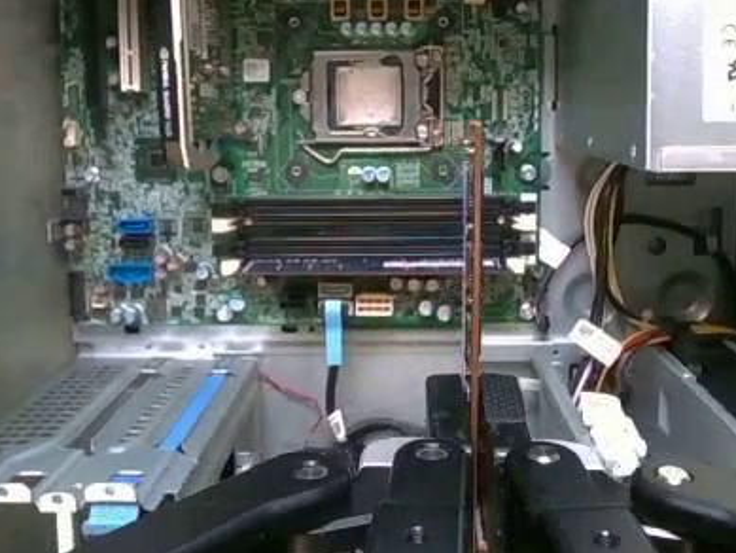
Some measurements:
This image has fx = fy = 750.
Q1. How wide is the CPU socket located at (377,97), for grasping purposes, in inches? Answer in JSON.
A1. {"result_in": 1.8}

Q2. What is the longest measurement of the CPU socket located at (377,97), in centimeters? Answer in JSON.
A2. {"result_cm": 7.0}

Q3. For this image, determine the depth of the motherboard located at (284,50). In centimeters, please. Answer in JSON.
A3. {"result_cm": 38.0}

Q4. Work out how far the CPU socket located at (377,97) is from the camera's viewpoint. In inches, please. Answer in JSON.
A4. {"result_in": 14.8}

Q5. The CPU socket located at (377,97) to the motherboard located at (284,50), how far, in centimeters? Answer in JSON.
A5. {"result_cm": 5.3}

